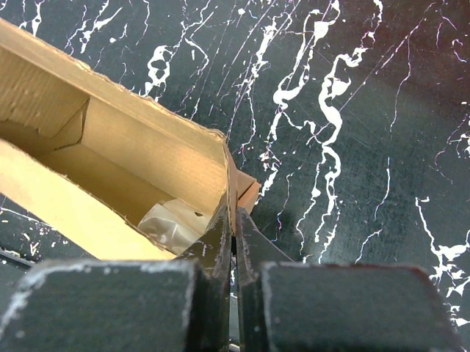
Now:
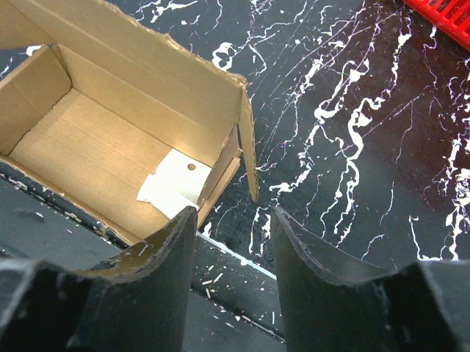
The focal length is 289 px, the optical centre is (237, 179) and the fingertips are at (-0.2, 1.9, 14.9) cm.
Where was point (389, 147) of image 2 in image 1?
[379, 113]
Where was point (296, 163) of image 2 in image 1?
[258, 168]
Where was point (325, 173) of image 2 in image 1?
[296, 171]
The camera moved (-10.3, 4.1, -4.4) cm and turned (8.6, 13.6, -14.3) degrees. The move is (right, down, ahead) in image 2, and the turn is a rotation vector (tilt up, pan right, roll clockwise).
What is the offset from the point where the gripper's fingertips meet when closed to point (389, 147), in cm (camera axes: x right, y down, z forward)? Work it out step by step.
Match in image 1: (379, 113)
Lens distortion: small
Without the rotation = (379, 113) rotated by (-8.6, -13.6, 14.3) degrees = (306, 186)
Shift in x = 306 − 389 = -83 px
Pixels from centre = 306 − 237 = 69 px
Depth = (focal length × move right − pixels from centre × move ahead) ÷ shift = (289 × (-10.3) − 69 × (-4.4)) ÷ (-83) = (-2976.7 − (-303.6)) ÷ (-83) = -2673.1 ÷ (-83) = 32.2 cm
Right of the camera = (x − centre x) × depth ÷ focal length = (389 − 237) × 32.2 ÷ 289 = 16.9 cm
Down from the camera = (y − centre y) × depth ÷ focal length = (147 − 179) × 32.2 ÷ 289 = -3.6 cm
From the fingertips = (right, down, depth) − fingertips = (16.9, -3.6, 32.2) − (-0.2, 1.9, 14.9) = (17.1, -5.5, 17.3) cm
Between the fingers? no
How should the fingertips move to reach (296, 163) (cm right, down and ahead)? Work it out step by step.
Match in image 1: (258, 168)
Lens distortion: small
Without the rotation = (258, 168) rotated by (-8.6, -13.6, 14.3) degrees = (186, 208)
Shift in x = 186 − 296 = -110 px
Pixels from centre = 186 − 237 = -51 px
Depth = (focal length × move right − pixels from centre × move ahead) ÷ shift = (289 × (-10.3) − (-51) × (-4.4)) ÷ (-110) = (-2976.7 − 224.4) ÷ (-110) = -3201.1 ÷ (-110) = 29.1 cm
Right of the camera = (x − centre x) × depth ÷ focal length = (296 − 237) × 29.1 ÷ 289 = 5.9 cm
Down from the camera = (y − centre y) × depth ÷ focal length = (163 − 179) × 29.1 ÷ 289 = -1.6 cm
From the fingertips = (right, down, depth) − fingertips = (5.9, -1.6, 29.1) − (-0.2, 1.9, 14.9) = (6.1, -3.5, 14.2) cm
Between the fingers? no
